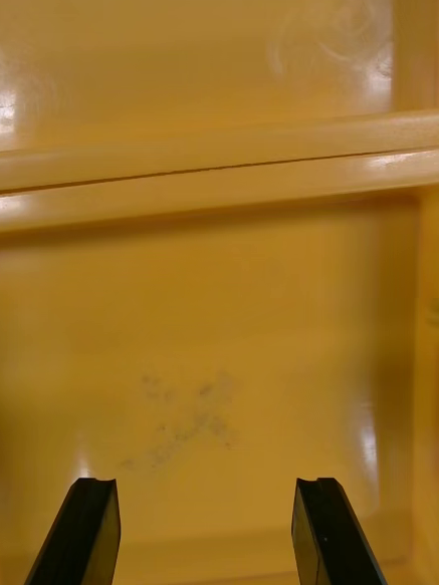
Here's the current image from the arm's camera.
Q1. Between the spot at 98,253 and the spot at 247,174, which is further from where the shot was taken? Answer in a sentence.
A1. Of the spot at 247,174 and the spot at 98,253, the more distant from the viewpoint is the spot at 98,253.

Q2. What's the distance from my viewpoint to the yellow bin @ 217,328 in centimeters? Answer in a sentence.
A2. Measured from the camera, the yellow bin @ 217,328 is 24.7 cm away.

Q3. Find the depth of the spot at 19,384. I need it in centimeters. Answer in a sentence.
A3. The z-distance from the camera to the spot at 19,384 is 24.6 cm.

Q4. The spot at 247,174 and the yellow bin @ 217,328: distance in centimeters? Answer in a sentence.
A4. The estimated distance from the yellow bin @ 217,328 to the spot at 247,174 is 10.9 cm.

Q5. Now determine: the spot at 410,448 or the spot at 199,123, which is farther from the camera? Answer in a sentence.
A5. Of the spot at 410,448 and the spot at 199,123, the one sitting further away is the spot at 410,448.

